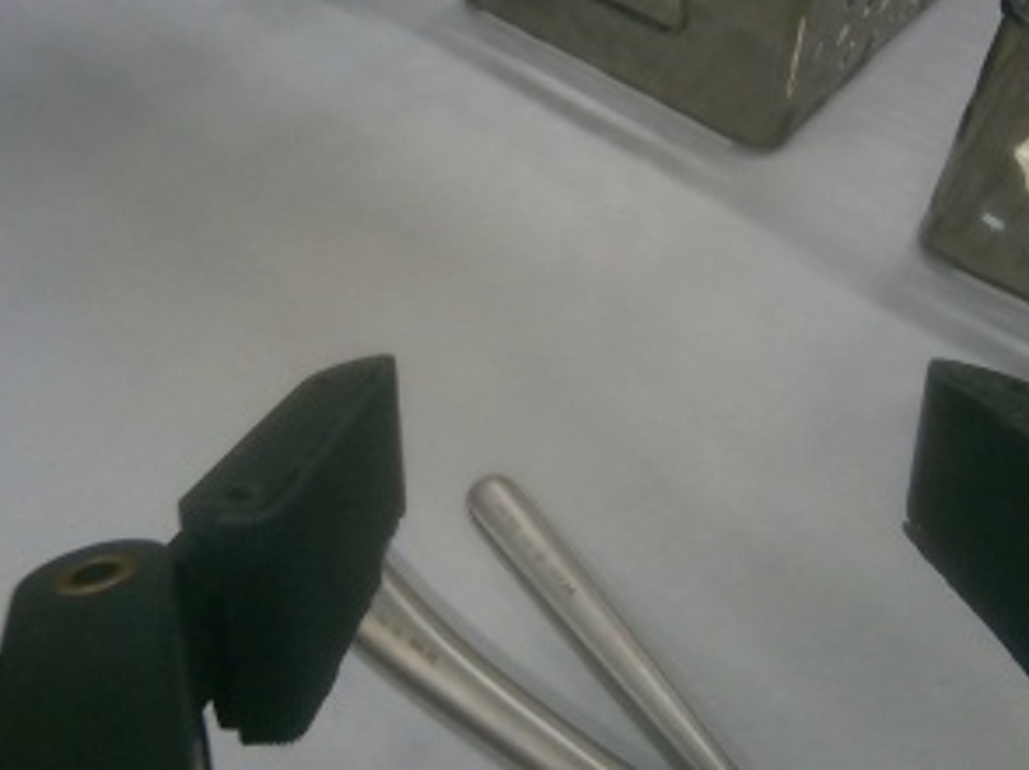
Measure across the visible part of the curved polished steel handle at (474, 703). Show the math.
True size ≈ 1.3 cm
Edges: (458, 723), (501, 673)
Size in the image = √((501 - 458)² + (723 - 673)²) = 66 px
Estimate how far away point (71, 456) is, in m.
0.205
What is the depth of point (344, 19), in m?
0.304
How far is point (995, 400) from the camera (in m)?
0.085
